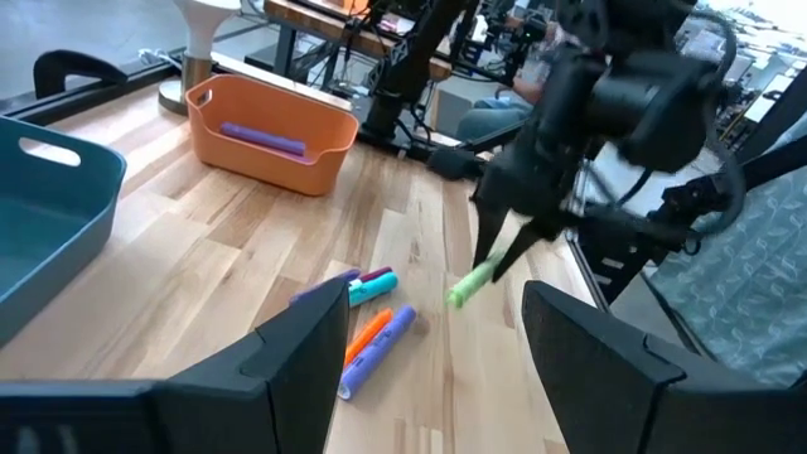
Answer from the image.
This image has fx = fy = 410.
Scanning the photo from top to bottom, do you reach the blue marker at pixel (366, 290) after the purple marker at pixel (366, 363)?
No.
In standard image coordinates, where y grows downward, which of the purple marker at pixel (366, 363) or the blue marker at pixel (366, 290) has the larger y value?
The purple marker.
